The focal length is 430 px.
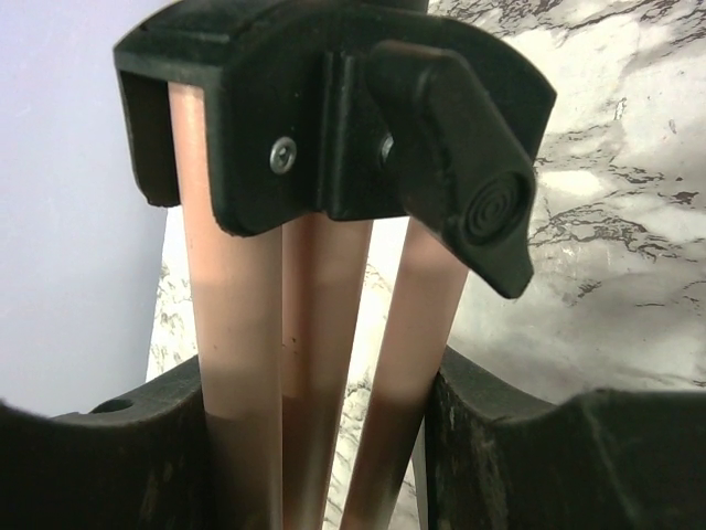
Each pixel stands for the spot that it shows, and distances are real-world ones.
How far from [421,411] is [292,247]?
4.0 centimetres

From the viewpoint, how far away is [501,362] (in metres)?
0.156

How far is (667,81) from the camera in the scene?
12.3cm

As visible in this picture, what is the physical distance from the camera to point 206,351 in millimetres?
69

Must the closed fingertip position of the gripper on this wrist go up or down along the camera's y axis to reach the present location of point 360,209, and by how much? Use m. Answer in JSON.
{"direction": "up", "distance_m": 0.028}

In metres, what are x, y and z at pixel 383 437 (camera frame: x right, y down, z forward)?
(0.006, 0.039, 0.099)

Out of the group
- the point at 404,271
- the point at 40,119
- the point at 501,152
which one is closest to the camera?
the point at 501,152

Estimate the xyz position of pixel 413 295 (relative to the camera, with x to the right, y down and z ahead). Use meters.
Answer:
(0.011, 0.005, 0.083)

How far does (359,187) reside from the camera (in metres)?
0.062

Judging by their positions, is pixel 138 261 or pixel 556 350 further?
pixel 138 261

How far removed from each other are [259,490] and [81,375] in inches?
20.95

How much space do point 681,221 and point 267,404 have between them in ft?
0.390

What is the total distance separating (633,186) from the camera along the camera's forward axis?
0.128 metres

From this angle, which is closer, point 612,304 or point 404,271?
point 404,271

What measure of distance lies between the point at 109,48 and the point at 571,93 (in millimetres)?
523

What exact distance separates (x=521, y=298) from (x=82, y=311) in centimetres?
51.6

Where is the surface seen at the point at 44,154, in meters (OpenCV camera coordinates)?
(-0.335, -0.123, 0.459)

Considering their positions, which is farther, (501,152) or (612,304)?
(612,304)

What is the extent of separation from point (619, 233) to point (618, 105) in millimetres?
40

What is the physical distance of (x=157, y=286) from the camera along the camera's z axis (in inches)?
21.47

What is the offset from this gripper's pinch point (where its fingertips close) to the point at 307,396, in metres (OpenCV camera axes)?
(-0.005, 0.008, -0.057)

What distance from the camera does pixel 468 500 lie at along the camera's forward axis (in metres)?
0.058

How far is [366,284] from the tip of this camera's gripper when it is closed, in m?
0.071

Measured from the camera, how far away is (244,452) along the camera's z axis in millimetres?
78

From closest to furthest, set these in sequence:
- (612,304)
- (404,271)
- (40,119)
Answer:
(404,271)
(612,304)
(40,119)

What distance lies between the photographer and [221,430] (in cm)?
7.5

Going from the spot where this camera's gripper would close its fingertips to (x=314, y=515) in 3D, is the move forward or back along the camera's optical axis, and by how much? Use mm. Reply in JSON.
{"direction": "back", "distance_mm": 39}
